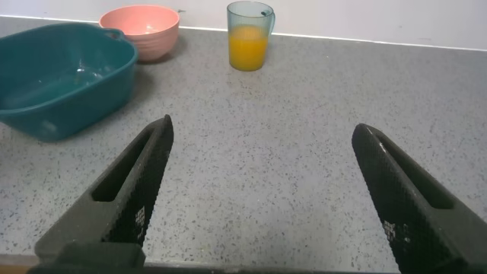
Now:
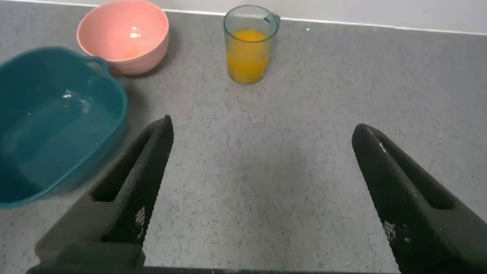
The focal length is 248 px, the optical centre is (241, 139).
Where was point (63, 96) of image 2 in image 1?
[77, 69]
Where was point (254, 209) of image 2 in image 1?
[256, 158]
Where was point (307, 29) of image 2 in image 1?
[298, 40]
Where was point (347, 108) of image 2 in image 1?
[341, 88]
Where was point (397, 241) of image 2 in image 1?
on the gripper
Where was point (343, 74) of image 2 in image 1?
[334, 67]
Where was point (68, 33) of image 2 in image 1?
hidden
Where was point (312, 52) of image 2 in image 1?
[304, 54]
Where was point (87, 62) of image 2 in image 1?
[106, 33]
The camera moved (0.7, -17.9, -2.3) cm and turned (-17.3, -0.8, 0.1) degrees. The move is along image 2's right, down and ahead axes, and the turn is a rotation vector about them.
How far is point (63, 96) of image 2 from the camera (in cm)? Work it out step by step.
In image 1: (77, 69)
Lens distortion: small
Corrected for the turn = (77, 69) rotated by (17.3, 0.8, -0.1) degrees = (58, -21)
Parallax in y = -21 − 96 = -117 px
Pixels from centre = -21 − 139 = -160 px
Depth = (focal length × move down − pixels from centre × move ahead) ÷ parallax = (248 × (-17.9) − (-160) × (-2.3)) ÷ (-117) = (-4439.2 − 368) ÷ (-117) = -4807.2 ÷ (-117) = 41.1 cm
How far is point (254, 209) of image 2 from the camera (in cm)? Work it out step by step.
In image 1: (256, 158)
Lens distortion: small
Corrected for the turn = (256, 158) rotated by (17.3, 0.8, -0.1) degrees = (260, 82)
Parallax in y = 82 − 209 = -127 px
Pixels from centre = 82 − 139 = -57 px
Depth = (focal length × move down − pixels from centre × move ahead) ÷ parallax = (248 × (-17.9) − (-57) × (-2.3)) ÷ (-127) = (-4439.2 − 131.1) ÷ (-127) = -4570.3 ÷ (-127) = 36.0 cm
